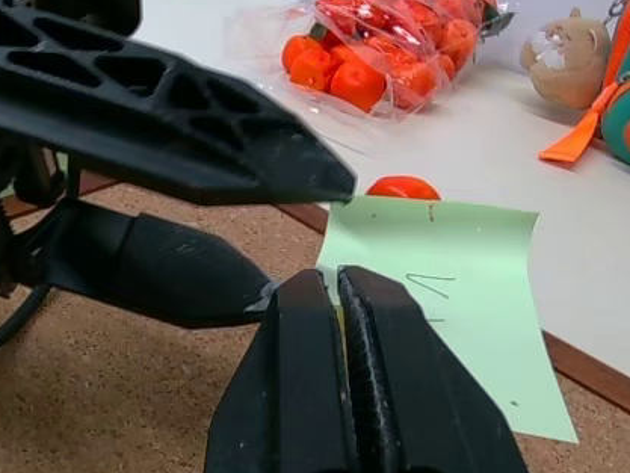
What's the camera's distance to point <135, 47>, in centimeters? about 11.2cm
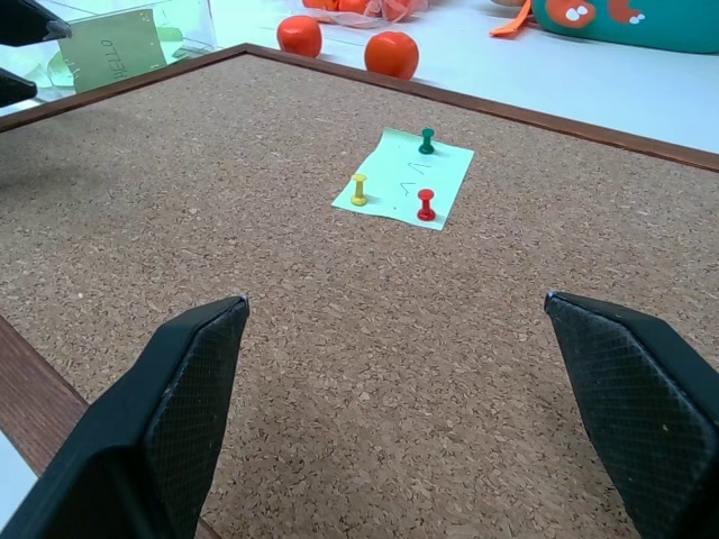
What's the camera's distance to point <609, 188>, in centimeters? about 20.8cm
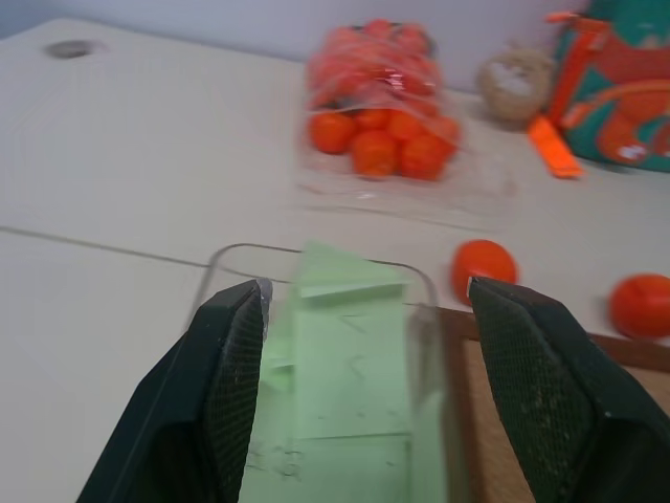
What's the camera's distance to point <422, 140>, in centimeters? about 34.3cm
